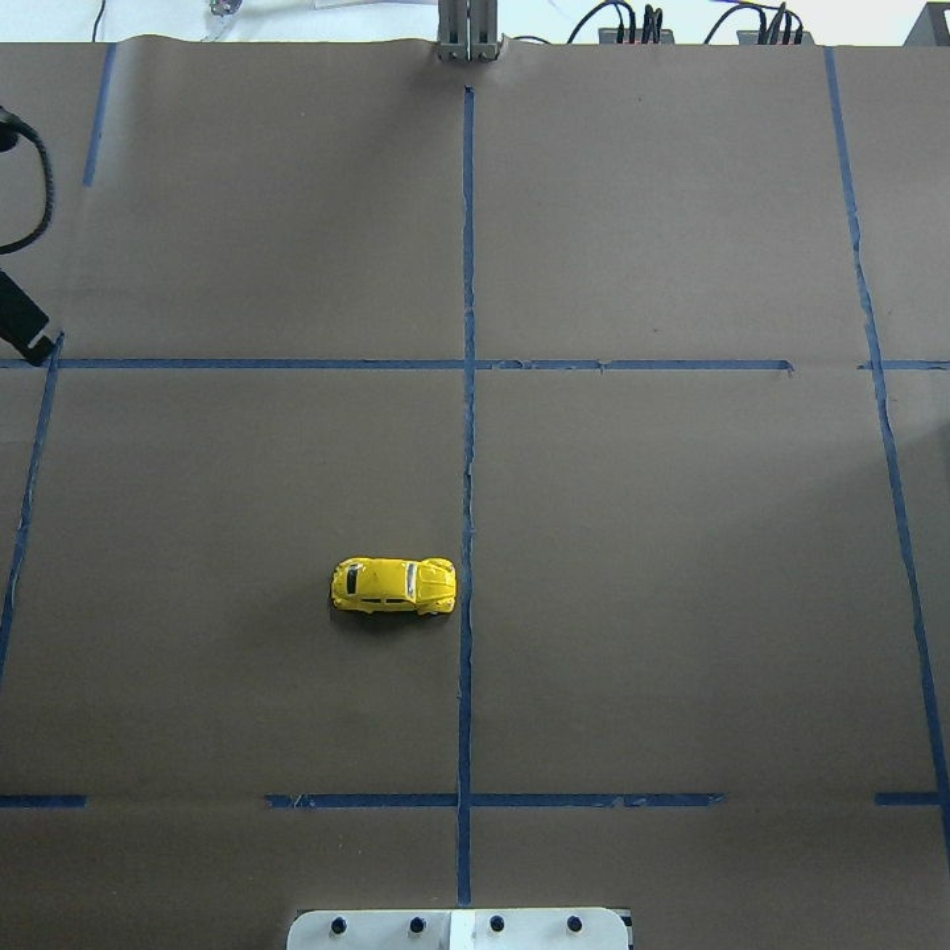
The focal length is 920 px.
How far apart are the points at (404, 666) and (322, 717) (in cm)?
8.0
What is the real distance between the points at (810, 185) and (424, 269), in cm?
42.0
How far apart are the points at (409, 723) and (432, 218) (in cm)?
50.9
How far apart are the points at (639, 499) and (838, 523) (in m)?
0.184
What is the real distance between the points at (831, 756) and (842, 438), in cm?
29.2
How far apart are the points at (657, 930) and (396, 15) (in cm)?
109.6
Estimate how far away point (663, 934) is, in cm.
72.1
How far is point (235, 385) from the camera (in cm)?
89.0
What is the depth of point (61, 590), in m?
0.818
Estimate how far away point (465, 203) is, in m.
0.968
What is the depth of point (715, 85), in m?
1.025
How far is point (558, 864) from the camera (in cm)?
73.9
